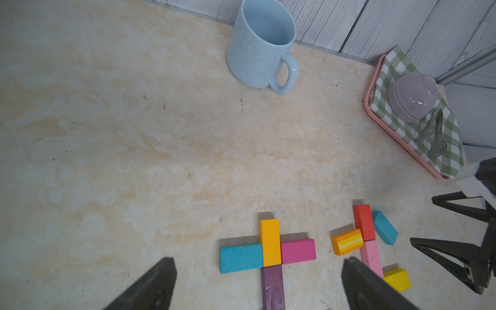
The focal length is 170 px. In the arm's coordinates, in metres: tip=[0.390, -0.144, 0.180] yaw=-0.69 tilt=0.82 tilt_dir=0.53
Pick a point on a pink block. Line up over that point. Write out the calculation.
Pink block: pixel (297, 250)
Spot straight below the gripper: (212, 234)
Offset right in the picture ≈ 0.127 m
Offset up in the picture ≈ -0.024 m
Picture right, in the arm's axes = (cos(yaw), sin(yaw)) = (cos(-0.69), sin(-0.69)) = (0.771, -0.637)
Picture up, in the arm's axes = (-sin(yaw), cos(yaw)) = (0.637, 0.771)
Move = offset right × picture right + offset up × picture up = 0.127 × (0.771, -0.637) + (-0.024) × (0.637, 0.771) = (0.083, -0.099) m
Target = tip + move = (0.390, -0.144) + (0.083, -0.099) = (0.473, -0.243) m
Length of the move = √(0.083² + (-0.099)²) = 0.129 m
Lined up already (within 0.02 m)? 0.129 ≥ 0.02, so no
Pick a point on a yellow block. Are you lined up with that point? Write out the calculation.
Yellow block: pixel (269, 235)
Spot straight below the gripper: (212, 234)
Offset right in the picture ≈ 0.081 m
Offset up in the picture ≈ -0.002 m
Picture right, in the arm's axes = (cos(yaw), sin(yaw)) = (cos(-0.69), sin(-0.69)) = (0.771, -0.637)
Picture up, in the arm's axes = (-sin(yaw), cos(yaw)) = (0.637, 0.771)
Move = offset right × picture right + offset up × picture up = 0.081 × (0.771, -0.637) + (-0.002) × (0.637, 0.771) = (0.061, -0.053) m
Target = tip + move = (0.390, -0.144) + (0.061, -0.053) = (0.451, -0.197) m
Length of the move = √(0.061² + (-0.053)²) = 0.081 m
Lined up (within 0.02 m)? 0.081 ≥ 0.02, so no
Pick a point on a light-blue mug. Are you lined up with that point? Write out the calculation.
Light-blue mug: pixel (247, 56)
Spot straight below the gripper: (212, 234)
Offset right in the picture ≈ 0.030 m
Offset up in the picture ≈ 0.248 m
Picture right, in the arm's axes = (cos(yaw), sin(yaw)) = (cos(-0.69), sin(-0.69)) = (0.771, -0.637)
Picture up, in the arm's axes = (-sin(yaw), cos(yaw)) = (0.637, 0.771)
Move = offset right × picture right + offset up × picture up = 0.030 × (0.771, -0.637) + 0.248 × (0.637, 0.771) = (0.181, 0.172) m
Target = tip + move = (0.390, -0.144) + (0.181, 0.172) = (0.571, 0.028) m
Length of the move = √(0.181² + 0.172²) = 0.250 m
Lined up (within 0.02 m)? 0.250 ≥ 0.02, so no
